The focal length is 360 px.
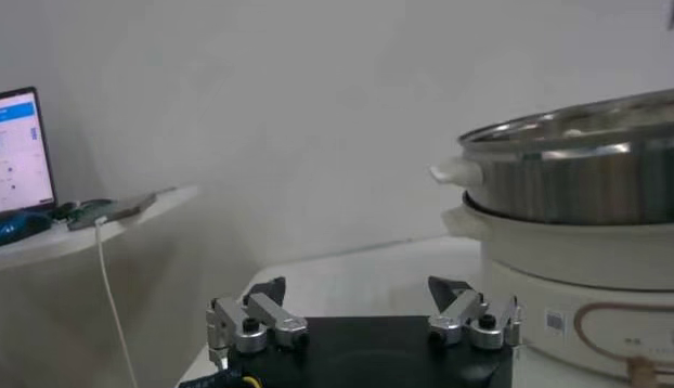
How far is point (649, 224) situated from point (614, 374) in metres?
0.136

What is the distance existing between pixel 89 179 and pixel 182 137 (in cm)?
24.6

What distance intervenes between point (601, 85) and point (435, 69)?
0.308 metres

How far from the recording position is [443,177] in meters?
0.372

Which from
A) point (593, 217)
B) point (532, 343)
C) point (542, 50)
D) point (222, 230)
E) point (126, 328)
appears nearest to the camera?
point (593, 217)

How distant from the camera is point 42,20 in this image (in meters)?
0.729

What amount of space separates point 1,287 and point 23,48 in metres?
0.579

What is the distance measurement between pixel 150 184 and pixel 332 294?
483 mm

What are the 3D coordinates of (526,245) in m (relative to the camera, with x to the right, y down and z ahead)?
(0.172, 0.047, 0.321)

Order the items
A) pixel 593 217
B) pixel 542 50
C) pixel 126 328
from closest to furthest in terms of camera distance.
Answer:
pixel 593 217 → pixel 542 50 → pixel 126 328

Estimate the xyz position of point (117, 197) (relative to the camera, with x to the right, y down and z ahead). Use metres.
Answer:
(-0.490, 0.008, 0.792)

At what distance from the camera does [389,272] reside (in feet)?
2.052

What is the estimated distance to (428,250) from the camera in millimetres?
680

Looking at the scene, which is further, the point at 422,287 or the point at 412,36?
the point at 412,36

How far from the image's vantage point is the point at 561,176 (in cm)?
27.7

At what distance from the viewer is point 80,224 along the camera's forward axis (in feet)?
1.369

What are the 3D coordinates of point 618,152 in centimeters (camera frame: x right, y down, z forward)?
(20.0, -3.0, 24.9)

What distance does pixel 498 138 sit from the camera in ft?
1.538

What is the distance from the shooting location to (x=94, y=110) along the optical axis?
75.7 cm

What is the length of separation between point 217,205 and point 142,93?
10.85 inches

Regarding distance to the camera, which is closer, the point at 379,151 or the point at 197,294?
the point at 379,151

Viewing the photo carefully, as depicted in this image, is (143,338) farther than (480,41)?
Yes

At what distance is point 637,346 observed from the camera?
274mm
